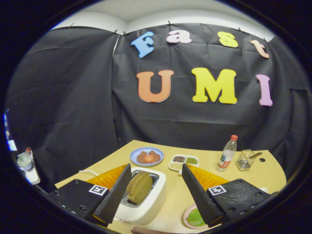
Checking: how far is the spot at pixel (89, 98) from the bottle at (226, 155)? -> Approx. 104.2 cm.
Checking: how far is the spot at pixel (182, 116) from the spot at pixel (158, 159)? -> Approx. 42.8 cm.
Checking: how far is the spot at pixel (130, 128) from the spot at pixel (108, 169)? -> Approx. 55.3 cm.
Checking: how far is the spot at pixel (194, 53) from the spot at pixel (230, 84)? -> Approx. 41.7 cm.
Please tell me the depth of the bottle at (226, 155) as seen from the camera. -> Approx. 37.5 cm.
